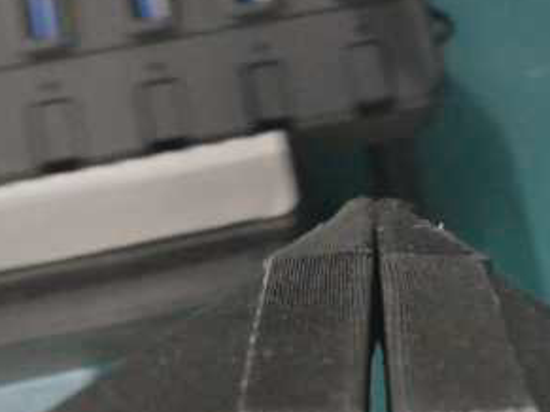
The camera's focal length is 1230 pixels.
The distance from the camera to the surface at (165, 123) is 24.3 centimeters.
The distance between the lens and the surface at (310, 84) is 24.6 centimeters.
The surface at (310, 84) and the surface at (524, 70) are 8.0 centimeters apart.
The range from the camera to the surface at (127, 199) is 23.9 centimeters.
